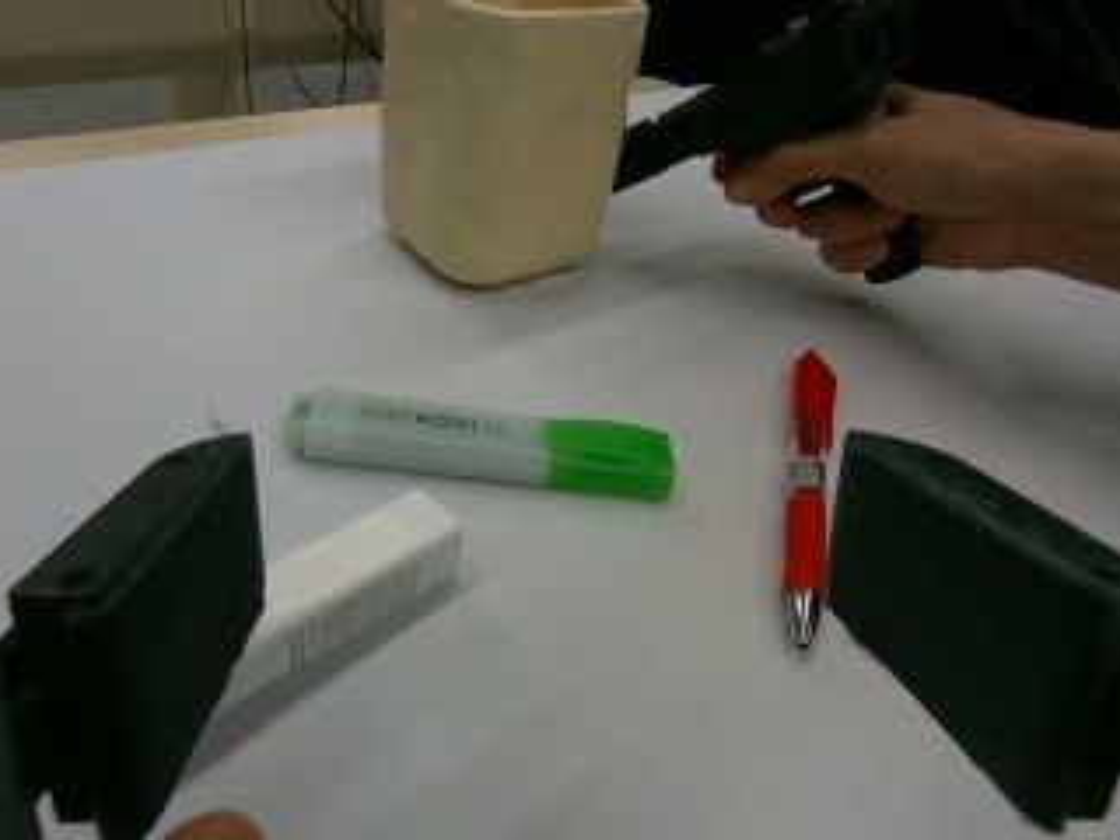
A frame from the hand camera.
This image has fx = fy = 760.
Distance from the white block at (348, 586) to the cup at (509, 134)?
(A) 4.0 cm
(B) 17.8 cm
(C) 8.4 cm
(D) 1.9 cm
(B)
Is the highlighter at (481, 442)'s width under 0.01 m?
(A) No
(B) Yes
(A)
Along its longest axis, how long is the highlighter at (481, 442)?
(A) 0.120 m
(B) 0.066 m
(A)
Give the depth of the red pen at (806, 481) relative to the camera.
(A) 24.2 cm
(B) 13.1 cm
(A)
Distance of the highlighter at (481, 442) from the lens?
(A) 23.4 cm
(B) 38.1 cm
(A)
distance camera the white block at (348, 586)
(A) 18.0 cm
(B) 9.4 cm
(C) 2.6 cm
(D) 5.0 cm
(A)
